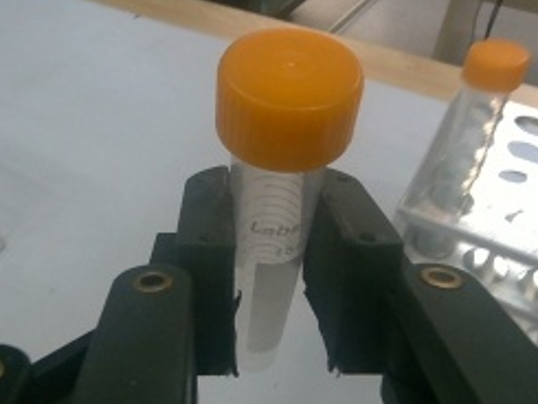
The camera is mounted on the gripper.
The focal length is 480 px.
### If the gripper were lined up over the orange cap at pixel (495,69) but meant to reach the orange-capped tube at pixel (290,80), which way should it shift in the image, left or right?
left

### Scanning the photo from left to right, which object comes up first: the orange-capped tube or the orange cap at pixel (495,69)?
the orange-capped tube

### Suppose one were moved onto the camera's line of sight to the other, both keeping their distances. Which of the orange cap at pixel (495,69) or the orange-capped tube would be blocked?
the orange cap

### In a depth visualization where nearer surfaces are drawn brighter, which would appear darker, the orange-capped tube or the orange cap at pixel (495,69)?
the orange cap

